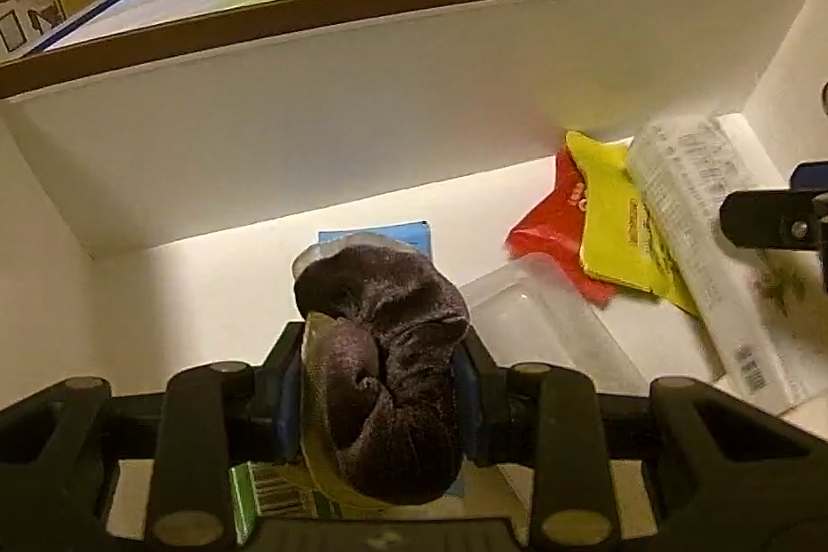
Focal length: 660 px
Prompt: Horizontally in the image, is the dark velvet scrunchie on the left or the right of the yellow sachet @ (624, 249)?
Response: left

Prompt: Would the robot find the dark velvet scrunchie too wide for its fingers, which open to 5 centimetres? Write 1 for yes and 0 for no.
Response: 0

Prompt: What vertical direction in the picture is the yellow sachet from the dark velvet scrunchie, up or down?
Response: up

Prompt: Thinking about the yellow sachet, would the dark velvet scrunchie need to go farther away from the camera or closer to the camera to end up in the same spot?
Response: farther

